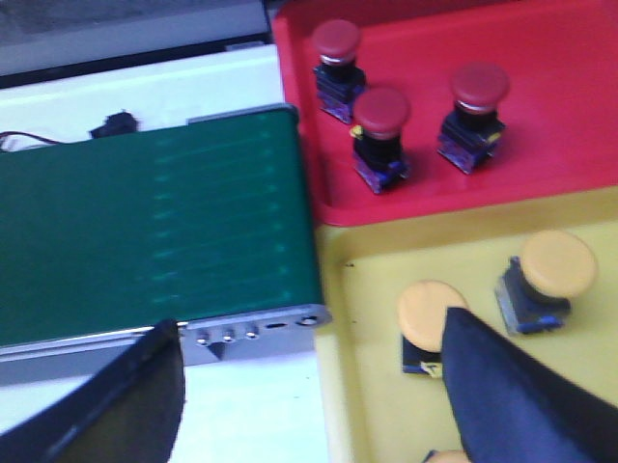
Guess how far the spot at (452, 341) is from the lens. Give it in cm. 10.6 cm
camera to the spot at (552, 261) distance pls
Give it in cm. 25.4 cm
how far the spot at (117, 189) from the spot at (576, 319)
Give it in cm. 31.5 cm
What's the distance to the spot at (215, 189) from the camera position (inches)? 12.3 in
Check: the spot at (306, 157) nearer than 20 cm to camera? No
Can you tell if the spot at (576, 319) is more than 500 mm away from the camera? No
